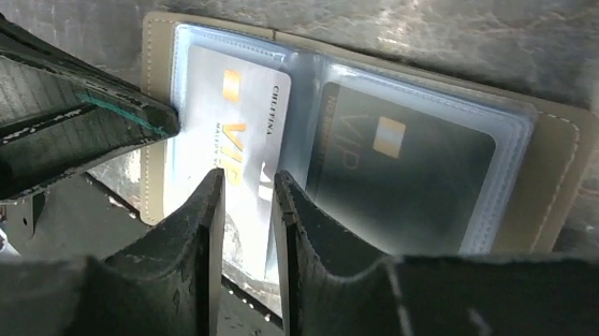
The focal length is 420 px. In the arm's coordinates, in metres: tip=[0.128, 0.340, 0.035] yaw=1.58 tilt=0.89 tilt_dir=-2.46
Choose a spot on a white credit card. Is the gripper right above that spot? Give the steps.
White credit card: at (232, 118)
Going straight down, the gripper lands at: (265, 171)
Gap right in the picture ≈ -0.016 m
Gap up in the picture ≈ 0.019 m
Picture right, in the arm's axes = (cos(yaw), sin(yaw)) = (cos(1.58), sin(1.58)) = (-0.009, 1.000)
Picture up, in the arm's axes = (-sin(yaw), cos(yaw)) = (-1.000, -0.009)
Move = gap right × picture right + gap up × picture up = -0.016 × (-0.009, 1.000) + 0.019 × (-1.000, -0.009) = (-0.019, -0.016) m
Target = tip + move = (0.128, 0.340) + (-0.019, -0.016) = (0.109, 0.324) m
Length of the move = √((-0.019)² + (-0.016)²) = 0.025 m
Lined up (within 0.02 m)? 0.025 ≥ 0.02, so no
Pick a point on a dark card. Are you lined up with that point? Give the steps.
Dark card: at (397, 172)
Going straight down, the gripper lands at: (265, 171)
Gap right in the picture ≈ 0.049 m
Gap up in the picture ≈ 0.010 m
Picture right, in the arm's axes = (cos(yaw), sin(yaw)) = (cos(1.58), sin(1.58)) = (-0.009, 1.000)
Picture up, in the arm's axes = (-sin(yaw), cos(yaw)) = (-1.000, -0.009)
Move = gap right × picture right + gap up × picture up = 0.049 × (-0.009, 1.000) + 0.010 × (-1.000, -0.009) = (-0.010, 0.049) m
Target = tip + move = (0.128, 0.340) + (-0.010, 0.049) = (0.118, 0.389) m
Length of the move = √((-0.010)² + 0.049²) = 0.050 m
Lined up (within 0.02 m)? 0.050 ≥ 0.02, so no
